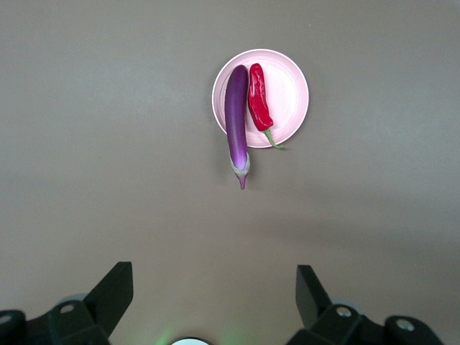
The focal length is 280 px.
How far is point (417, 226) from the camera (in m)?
0.623
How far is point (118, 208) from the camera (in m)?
0.639
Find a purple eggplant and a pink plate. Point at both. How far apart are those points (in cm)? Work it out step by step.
Purple eggplant: at (238, 80), depth ~ 54.5 cm
Pink plate: at (284, 79), depth ~ 58.3 cm
Gap in the image plane ~ 9.9 cm
Depth gap = 58.3 - 54.5 = 3.8 cm
Distance = sqrt(gap in the image plane**2 + depth gap**2) = sqrt(9.9**2 + 3.8**2) = 10.6 cm
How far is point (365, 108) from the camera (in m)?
0.590
